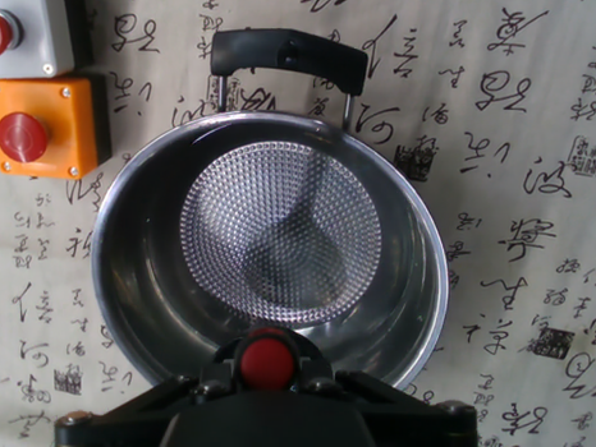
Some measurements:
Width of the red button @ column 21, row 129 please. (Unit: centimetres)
~4.0 centimeters
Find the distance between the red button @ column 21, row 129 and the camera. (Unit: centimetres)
~44.6 centimeters
